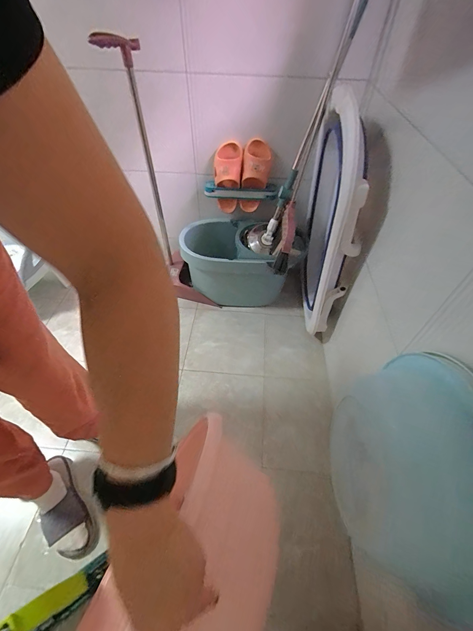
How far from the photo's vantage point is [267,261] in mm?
1030

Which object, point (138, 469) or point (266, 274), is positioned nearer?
point (138, 469)

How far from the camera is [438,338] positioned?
47.7 centimetres

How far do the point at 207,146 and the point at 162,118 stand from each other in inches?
7.54

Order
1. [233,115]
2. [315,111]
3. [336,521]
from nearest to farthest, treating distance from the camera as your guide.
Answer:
[336,521], [315,111], [233,115]

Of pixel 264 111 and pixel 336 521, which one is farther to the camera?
pixel 264 111

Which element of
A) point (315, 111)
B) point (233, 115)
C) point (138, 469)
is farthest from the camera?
point (233, 115)

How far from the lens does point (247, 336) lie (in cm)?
114.7

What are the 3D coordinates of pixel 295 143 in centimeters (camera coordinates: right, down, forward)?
(19.9, -58.0, 95.0)

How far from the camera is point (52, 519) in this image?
706 mm

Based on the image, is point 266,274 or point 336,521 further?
point 266,274

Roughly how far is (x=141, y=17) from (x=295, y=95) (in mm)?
543

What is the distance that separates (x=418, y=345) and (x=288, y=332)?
64.9cm

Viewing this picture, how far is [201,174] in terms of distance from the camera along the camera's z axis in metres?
1.08

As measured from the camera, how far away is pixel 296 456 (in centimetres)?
87.2

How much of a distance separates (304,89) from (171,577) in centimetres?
108.0

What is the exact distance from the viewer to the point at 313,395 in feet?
3.21

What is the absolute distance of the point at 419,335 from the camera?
500 millimetres

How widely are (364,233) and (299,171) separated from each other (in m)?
0.32

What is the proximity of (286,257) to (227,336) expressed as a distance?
395 mm

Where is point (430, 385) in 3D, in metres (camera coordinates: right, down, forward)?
(0.265, 0.096, 0.385)

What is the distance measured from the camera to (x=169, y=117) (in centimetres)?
100.2

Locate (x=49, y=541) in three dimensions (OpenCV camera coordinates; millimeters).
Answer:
(-462, 557, 694)
